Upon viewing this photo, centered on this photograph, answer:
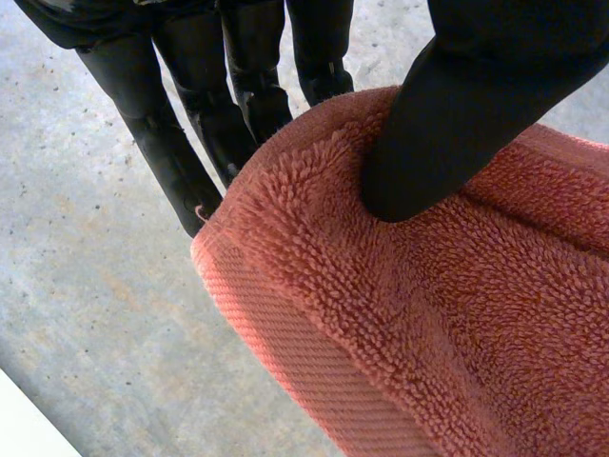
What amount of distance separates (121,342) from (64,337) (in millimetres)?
98

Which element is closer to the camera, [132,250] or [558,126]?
[132,250]

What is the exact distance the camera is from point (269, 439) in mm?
635

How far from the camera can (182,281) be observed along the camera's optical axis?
0.677 m

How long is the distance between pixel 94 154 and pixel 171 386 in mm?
456

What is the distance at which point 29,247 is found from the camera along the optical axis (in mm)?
671

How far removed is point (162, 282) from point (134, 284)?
4.9 cm

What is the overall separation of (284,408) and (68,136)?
65.3 centimetres

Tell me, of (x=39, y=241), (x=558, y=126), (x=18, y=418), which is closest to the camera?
(x=18, y=418)

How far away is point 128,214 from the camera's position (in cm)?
69.5

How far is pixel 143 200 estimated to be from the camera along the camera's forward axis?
70.2 centimetres

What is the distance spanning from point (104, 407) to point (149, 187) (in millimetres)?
393

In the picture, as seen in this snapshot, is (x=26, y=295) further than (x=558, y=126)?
No

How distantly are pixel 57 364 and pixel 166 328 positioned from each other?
18.9cm

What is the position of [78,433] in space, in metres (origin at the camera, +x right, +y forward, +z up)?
(-0.379, 0.618, -0.337)

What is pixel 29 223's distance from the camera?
68.0 centimetres

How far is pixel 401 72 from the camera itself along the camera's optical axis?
0.793m

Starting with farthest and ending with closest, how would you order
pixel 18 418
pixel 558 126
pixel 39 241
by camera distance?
pixel 558 126
pixel 39 241
pixel 18 418

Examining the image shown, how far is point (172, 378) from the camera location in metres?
0.644

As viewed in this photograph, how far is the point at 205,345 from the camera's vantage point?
0.659m

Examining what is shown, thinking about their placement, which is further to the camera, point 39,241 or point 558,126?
point 558,126

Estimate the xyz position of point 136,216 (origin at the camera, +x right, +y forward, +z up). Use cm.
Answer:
(-31.5, 69.5, 2.8)

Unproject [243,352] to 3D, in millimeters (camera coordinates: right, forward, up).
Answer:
(-110, 661, -214)
